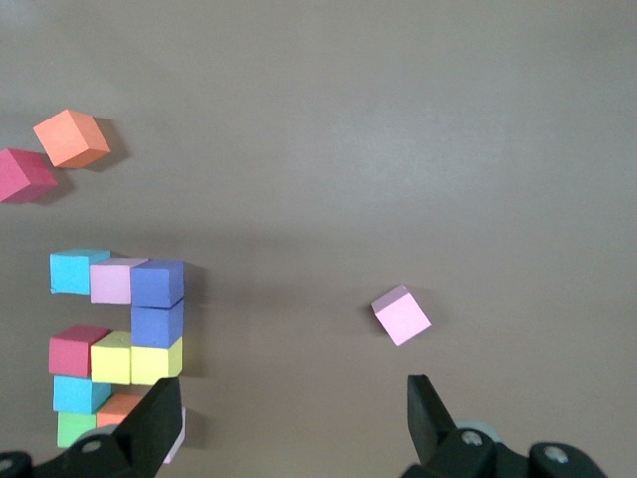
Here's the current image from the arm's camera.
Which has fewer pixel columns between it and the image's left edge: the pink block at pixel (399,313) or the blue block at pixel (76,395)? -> the blue block
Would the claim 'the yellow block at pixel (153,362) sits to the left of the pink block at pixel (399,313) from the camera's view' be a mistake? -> no
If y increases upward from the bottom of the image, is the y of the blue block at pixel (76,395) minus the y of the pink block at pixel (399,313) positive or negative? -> negative
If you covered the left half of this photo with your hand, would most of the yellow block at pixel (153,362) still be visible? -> no
